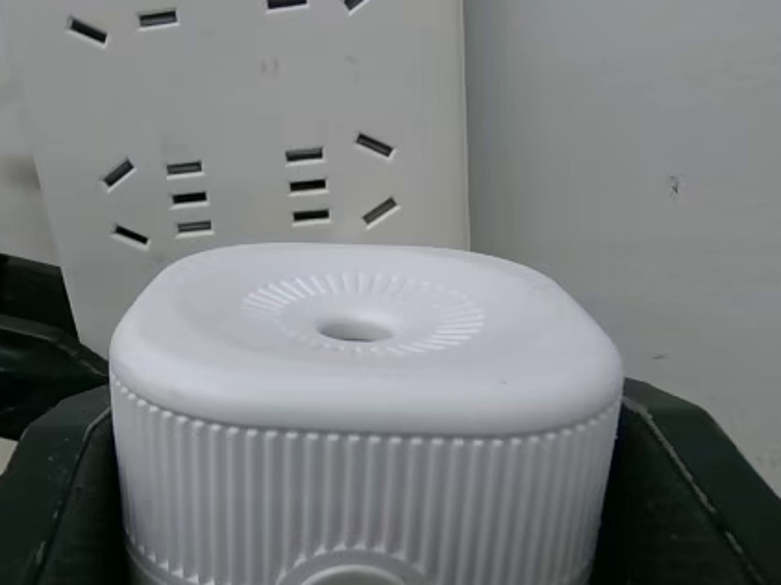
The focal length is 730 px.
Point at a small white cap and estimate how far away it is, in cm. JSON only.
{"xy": [365, 432], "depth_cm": 6.5}
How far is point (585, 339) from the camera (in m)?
0.08
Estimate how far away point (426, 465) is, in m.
0.07
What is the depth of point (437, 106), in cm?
12.9
